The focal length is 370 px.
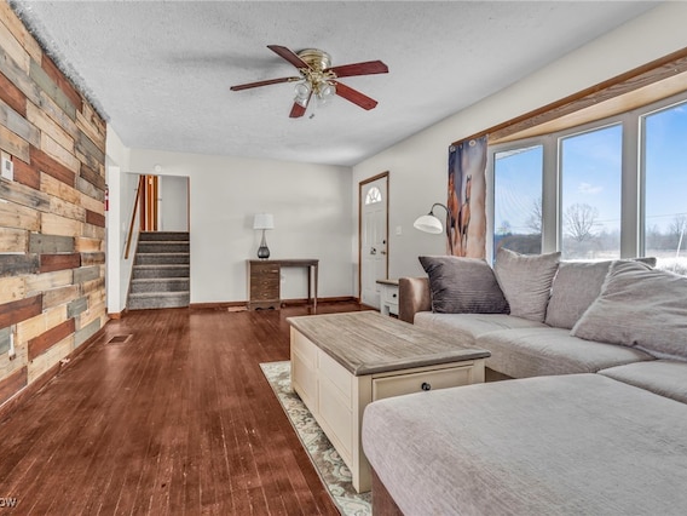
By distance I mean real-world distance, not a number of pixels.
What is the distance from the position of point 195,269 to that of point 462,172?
4250 millimetres

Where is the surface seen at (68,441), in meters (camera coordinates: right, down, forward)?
(-1.37, 0.91, 1.79)

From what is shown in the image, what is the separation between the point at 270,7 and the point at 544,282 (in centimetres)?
257

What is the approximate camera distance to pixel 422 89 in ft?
11.2

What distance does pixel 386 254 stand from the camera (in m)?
5.52

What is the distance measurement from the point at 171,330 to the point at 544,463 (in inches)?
170

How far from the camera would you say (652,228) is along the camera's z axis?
8.74 ft

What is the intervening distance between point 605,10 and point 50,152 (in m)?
3.87

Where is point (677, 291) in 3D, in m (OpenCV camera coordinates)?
(1.62, 0.16, 1.82)

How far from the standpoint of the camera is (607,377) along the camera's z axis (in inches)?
58.2

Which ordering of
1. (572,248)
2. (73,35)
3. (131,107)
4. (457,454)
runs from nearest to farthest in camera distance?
(457,454), (73,35), (572,248), (131,107)

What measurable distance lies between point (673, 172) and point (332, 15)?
99.4 inches

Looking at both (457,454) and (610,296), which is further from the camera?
(610,296)

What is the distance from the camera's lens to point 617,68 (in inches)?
98.6

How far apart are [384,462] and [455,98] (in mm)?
3504

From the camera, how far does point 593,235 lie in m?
3.05

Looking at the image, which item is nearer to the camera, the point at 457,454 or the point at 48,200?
the point at 457,454

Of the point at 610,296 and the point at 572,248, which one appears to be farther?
the point at 572,248

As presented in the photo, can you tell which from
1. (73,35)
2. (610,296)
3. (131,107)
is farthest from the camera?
(131,107)

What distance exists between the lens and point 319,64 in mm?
2776

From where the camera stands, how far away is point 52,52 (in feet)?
8.71

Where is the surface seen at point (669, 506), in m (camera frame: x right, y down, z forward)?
(0.58, 0.44, 0.66)

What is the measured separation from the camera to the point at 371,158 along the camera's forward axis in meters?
6.01
